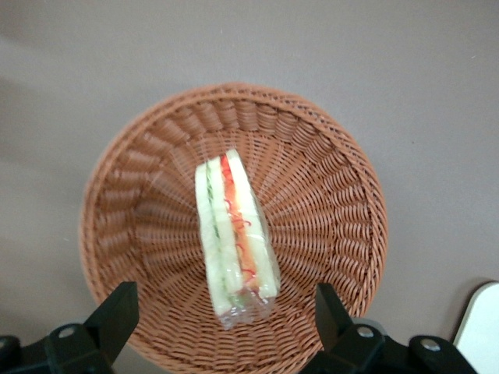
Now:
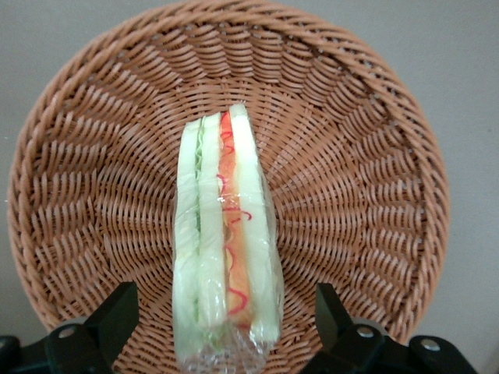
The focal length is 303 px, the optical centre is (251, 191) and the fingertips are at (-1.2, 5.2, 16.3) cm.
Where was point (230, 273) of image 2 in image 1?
[241, 260]
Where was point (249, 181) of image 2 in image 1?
[246, 201]
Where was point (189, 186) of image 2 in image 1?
[207, 209]
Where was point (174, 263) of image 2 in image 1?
[205, 259]
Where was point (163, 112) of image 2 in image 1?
[178, 160]
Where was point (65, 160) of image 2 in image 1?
[114, 202]
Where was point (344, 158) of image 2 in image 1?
[311, 176]
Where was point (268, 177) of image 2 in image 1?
[259, 196]
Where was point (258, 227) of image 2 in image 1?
[256, 230]
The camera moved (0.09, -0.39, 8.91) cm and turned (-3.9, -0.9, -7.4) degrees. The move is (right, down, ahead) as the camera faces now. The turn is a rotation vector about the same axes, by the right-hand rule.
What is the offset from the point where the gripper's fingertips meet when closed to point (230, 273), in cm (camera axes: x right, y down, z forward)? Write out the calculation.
Same point in image 1: (241, 260)
Lens distortion: small
With the camera's turn undone = (241, 260) rotated by (3.9, 0.9, 7.4) degrees = (238, 237)
Shift in y = 237 − 273 = -36 px
Pixels from centre = 237 − 191 = 46 px
Depth = (focal length × move down − pixels from centre × move ahead) ÷ shift = (303 × (-0.39) − 46 × 8.91) ÷ (-36) = (-118.17 − 409.86) ÷ (-36) = -528.03 ÷ (-36) = 14.7 cm
Right of the camera = (x − centre x) × depth ÷ focal length = (230 − 251) × 14.7 ÷ 303 = -1.0 cm
Down from the camera = (y − centre y) × depth ÷ focal length = (273 − 191) × 14.7 ÷ 303 = 4.0 cm
Offset = (right, down, depth) − fingertips = (-1.0, 4.0, 14.7) − (-1.2, 5.2, 16.3) = (0.2, -1.2, -1.6) cm
Between the fingers? maybe
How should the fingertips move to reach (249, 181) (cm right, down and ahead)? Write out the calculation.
Same point in image 1: (246, 201)
Lens distortion: small
With the camera's turn undone = (246, 201) rotated by (3.9, 0.9, 7.4) degrees = (251, 180)
Shift in x = 251 − 249 = 2 px, too small to triangulate
Estimated depth ≈ 17.3 cm
Right of the camera = (x − centre x) × depth ÷ focal length = (249 − 251) × 17.3 ÷ 303 = -0.1 cm
Down from the camera = (y − centre y) × depth ÷ focal length = (181 − 191) × 17.3 ÷ 303 = -0.6 cm
Offset = (right, down, depth) − fingertips = (-0.1, -0.6, 17.3) − (-1.2, 5.2, 16.3) = (1.1, -5.8, 1.0) cm
Between the fingers? no
